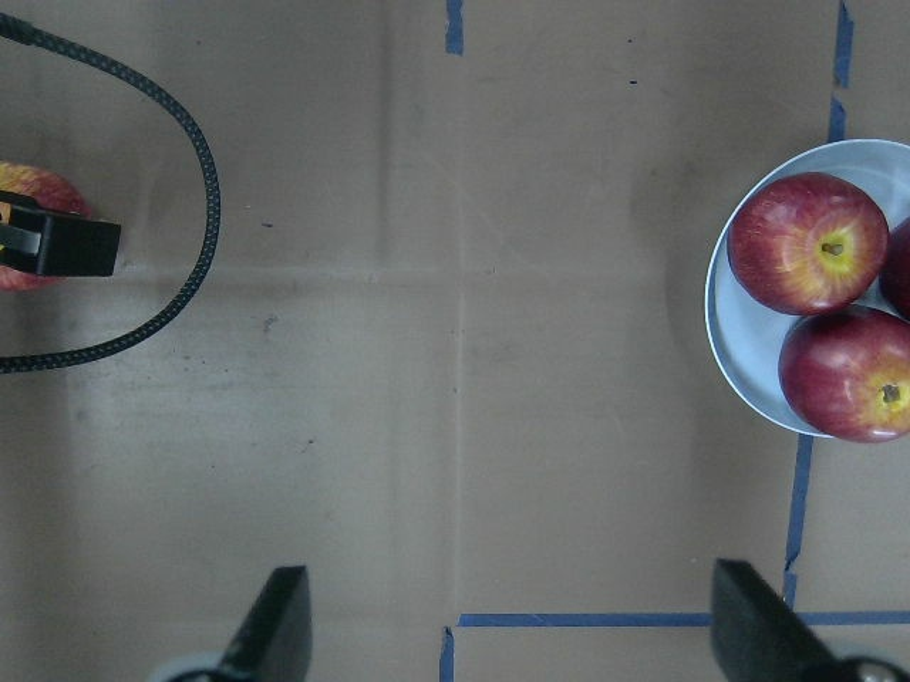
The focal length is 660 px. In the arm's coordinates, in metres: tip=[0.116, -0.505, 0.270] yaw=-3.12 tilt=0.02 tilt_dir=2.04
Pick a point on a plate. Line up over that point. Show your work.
Plate: pixel (747, 333)
Spot straight below the gripper: (475, 386)
Error right in the image ≈ 0.171 m
Error up in the image ≈ 0.033 m
Image right, in the arm's axes = (cos(yaw), sin(yaw)) = (cos(-3.12), sin(-3.12)) = (-1.000, -0.022)
Image up, in the arm's axes = (-sin(yaw), cos(yaw)) = (0.022, -1.000)
Move = error right * image right + error up * image up = 0.171 * (-1.000, -0.022) + 0.033 * (0.022, -1.000) = (-0.170, -0.037) m
Goal = tip + move = (0.116, -0.505) + (-0.170, -0.037) = (-0.054, -0.542) m
Distance to move = sqrt((-0.170)^2 + (-0.037)^2) = 0.174 m
Lined up before moving (within 0.02 m)? 0.174 >= 0.02, so no
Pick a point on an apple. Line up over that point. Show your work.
Apple: pixel (806, 245)
Spot straight below the gripper: (475, 386)
Error right in the image ≈ 0.173 m
Error up in the image ≈ 0.086 m
Image right, in the arm's axes = (cos(yaw), sin(yaw)) = (cos(-3.12), sin(-3.12)) = (-1.000, -0.022)
Image up, in the arm's axes = (-sin(yaw), cos(yaw)) = (0.022, -1.000)
Move = error right * image right + error up * image up = 0.173 * (-1.000, -0.022) + 0.086 * (0.022, -1.000) = (-0.171, -0.090) m
Goal = tip + move = (0.116, -0.505) + (-0.171, -0.090) = (-0.055, -0.595) m
Distance to move = sqrt((-0.171)^2 + (-0.090)^2) = 0.193 m
Lined up before moving (within 0.02 m)? 0.193 >= 0.02, so no
